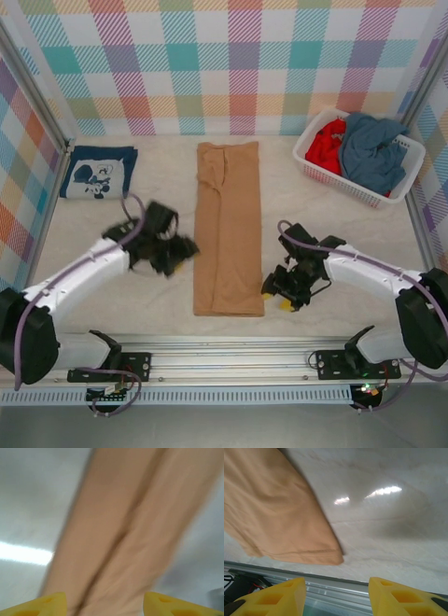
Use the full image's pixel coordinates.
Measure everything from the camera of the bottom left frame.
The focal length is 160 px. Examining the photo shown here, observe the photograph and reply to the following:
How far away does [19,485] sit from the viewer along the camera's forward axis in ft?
0.434

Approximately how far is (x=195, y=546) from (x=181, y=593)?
0.404 ft

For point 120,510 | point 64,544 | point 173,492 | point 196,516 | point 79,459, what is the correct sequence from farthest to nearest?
point 196,516
point 173,492
point 120,510
point 64,544
point 79,459

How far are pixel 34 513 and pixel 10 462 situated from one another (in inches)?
1.71

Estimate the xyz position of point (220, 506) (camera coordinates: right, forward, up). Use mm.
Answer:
(203, 317, 47)

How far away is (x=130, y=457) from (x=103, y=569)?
0.139 m

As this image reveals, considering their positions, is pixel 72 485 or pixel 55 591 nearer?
pixel 72 485

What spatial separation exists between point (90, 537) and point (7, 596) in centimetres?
10.6

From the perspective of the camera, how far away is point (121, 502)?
0.634 ft

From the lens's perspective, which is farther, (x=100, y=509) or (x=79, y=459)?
(x=100, y=509)

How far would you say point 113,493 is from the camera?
0.183m

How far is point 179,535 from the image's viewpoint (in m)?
0.280

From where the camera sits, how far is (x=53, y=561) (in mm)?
173

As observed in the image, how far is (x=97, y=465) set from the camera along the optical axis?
0.162 m

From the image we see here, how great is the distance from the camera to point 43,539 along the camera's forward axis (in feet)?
0.519

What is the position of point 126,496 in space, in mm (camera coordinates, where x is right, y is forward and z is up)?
(17, 194, 41)

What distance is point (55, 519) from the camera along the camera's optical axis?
0.158 metres

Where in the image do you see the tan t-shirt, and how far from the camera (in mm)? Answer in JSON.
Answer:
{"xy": [126, 529], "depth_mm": 212}
